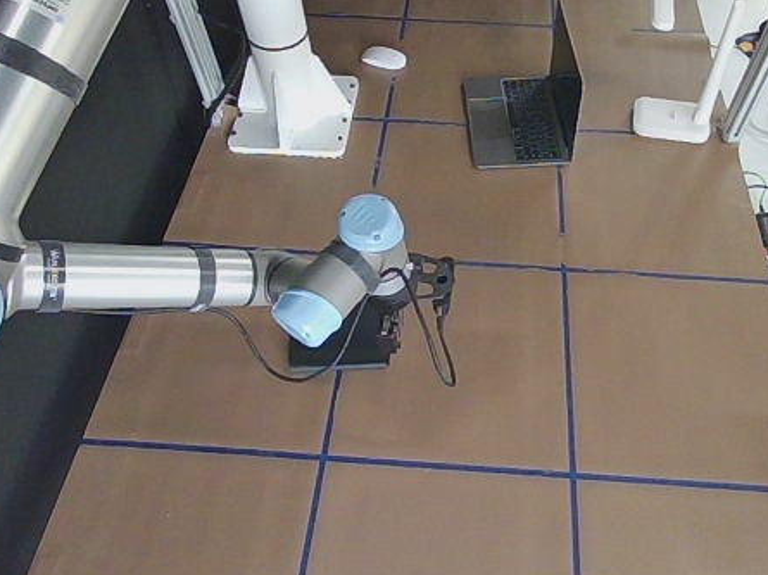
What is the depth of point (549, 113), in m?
1.487
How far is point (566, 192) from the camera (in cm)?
135.2
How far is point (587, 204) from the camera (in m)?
1.335
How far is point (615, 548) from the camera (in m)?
0.946
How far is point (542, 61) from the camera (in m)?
1.607
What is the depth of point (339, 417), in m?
1.062
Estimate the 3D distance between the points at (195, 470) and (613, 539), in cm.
65.5
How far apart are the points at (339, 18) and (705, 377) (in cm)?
129.2
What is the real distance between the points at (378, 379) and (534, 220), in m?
0.467
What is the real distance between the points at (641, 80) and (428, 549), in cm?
120.1
